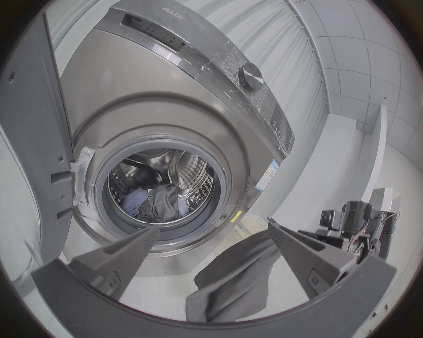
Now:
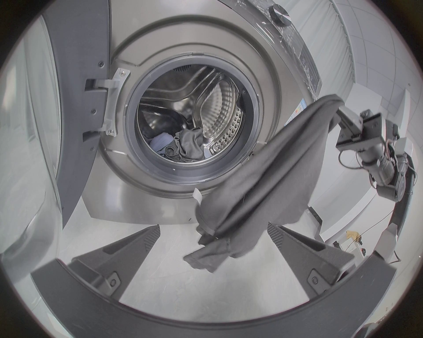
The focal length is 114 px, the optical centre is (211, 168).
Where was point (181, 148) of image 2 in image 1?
[154, 208]
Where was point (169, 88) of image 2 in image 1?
hidden
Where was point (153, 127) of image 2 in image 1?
[130, 177]
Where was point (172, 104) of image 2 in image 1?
[148, 159]
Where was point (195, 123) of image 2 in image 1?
[170, 177]
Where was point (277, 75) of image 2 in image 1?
[244, 145]
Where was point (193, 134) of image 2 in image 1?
[166, 193]
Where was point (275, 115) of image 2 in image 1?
[244, 181]
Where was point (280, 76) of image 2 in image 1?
[248, 146]
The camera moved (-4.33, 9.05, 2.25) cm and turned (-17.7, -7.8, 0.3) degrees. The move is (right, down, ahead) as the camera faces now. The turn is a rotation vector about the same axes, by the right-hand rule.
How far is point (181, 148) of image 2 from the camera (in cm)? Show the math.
In image 1: (154, 208)
Lens distortion: too large to triangulate
Depth by eye ≈ 39.7 cm
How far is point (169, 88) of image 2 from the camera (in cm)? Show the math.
In image 1: hidden, so can't triangulate
Depth by eye ≈ 38.3 cm
